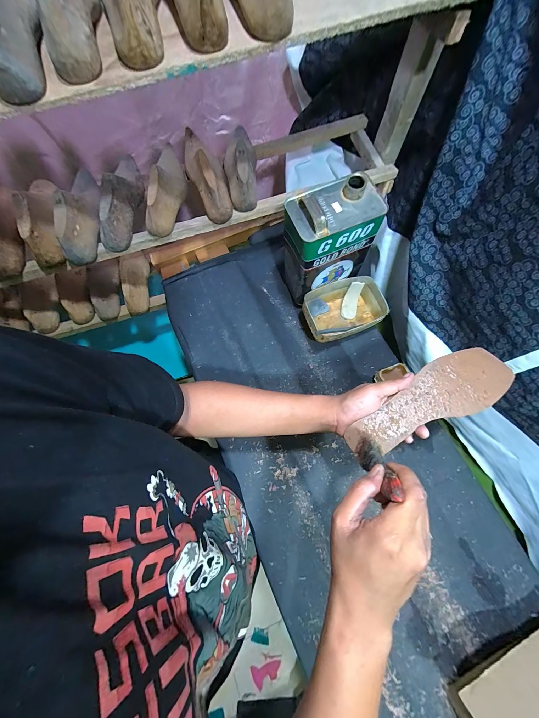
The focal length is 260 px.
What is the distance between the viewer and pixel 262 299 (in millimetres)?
700

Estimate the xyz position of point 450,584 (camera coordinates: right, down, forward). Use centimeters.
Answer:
(35.2, 44.0, 50.5)

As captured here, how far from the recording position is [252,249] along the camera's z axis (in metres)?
0.717

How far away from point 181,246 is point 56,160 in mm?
436

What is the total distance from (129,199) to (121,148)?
1.252ft

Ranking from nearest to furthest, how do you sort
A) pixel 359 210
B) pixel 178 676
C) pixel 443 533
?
pixel 178 676
pixel 359 210
pixel 443 533

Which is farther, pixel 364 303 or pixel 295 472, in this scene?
pixel 364 303

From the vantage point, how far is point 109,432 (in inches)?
8.68

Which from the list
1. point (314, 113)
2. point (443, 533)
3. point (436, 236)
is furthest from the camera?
point (314, 113)

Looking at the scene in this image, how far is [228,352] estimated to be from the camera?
0.639 m

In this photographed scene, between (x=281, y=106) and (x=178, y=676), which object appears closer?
(x=178, y=676)

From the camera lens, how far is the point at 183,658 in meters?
0.199

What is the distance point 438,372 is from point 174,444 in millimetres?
373

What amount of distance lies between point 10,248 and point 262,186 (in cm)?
80.0

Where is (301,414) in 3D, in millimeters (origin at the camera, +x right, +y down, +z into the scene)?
(49, 85, 397)

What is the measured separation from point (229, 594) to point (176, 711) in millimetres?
126

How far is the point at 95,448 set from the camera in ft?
0.668

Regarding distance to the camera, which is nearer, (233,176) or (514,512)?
(233,176)

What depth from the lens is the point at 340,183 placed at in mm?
481

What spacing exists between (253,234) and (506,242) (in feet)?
1.870

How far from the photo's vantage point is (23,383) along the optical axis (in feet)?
0.593

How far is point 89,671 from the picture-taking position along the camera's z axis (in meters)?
0.146

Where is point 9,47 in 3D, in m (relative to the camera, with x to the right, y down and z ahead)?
(-0.279, -0.334, 0.279)
